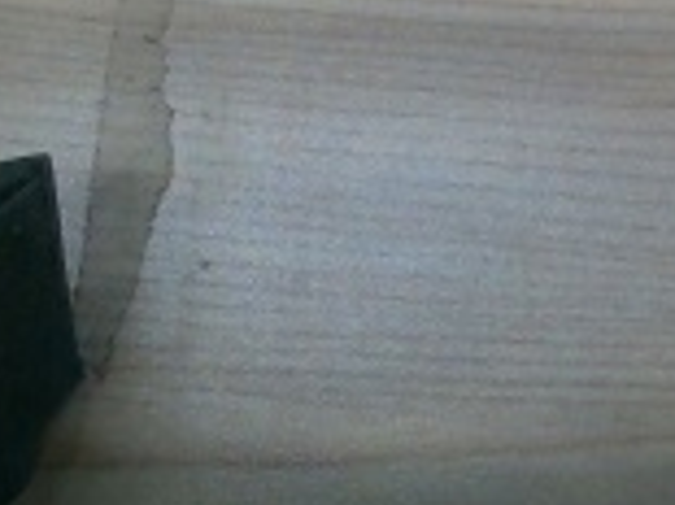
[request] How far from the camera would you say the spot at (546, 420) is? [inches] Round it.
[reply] 4 inches
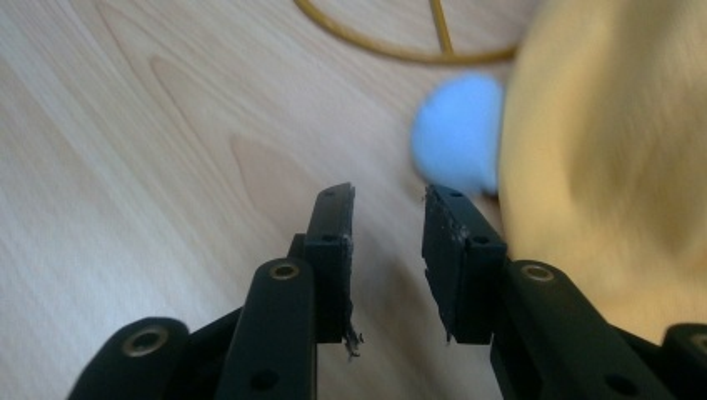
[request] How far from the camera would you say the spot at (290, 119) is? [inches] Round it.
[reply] 6 inches
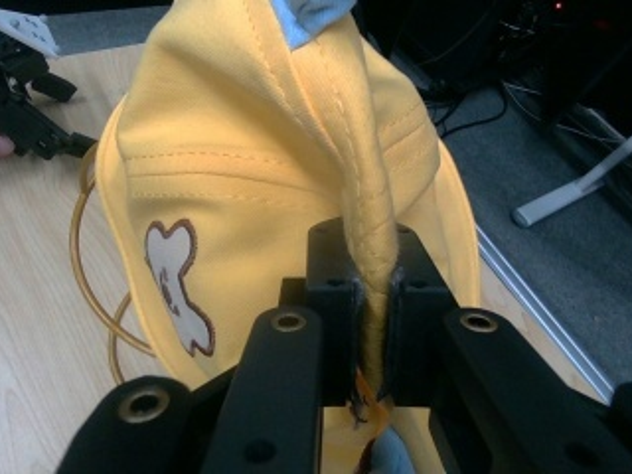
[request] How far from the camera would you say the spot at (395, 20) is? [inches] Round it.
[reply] 51 inches
